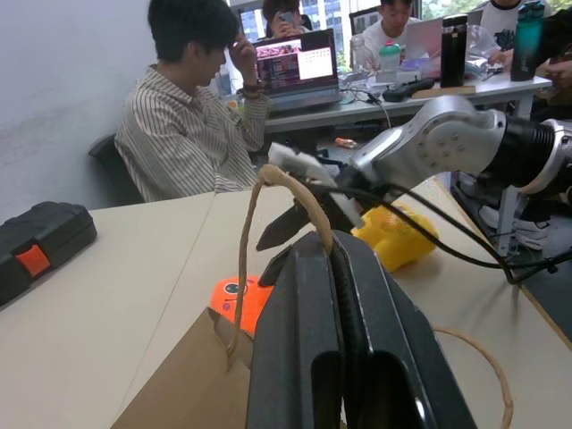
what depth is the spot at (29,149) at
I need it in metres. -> 0.851 m
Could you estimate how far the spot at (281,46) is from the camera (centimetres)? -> 121.7 cm
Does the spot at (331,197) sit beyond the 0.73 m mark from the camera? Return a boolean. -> false
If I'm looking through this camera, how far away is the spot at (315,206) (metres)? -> 0.092 m
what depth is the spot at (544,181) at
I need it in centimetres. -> 33.3 cm
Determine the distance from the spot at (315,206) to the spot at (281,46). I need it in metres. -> 1.273 m
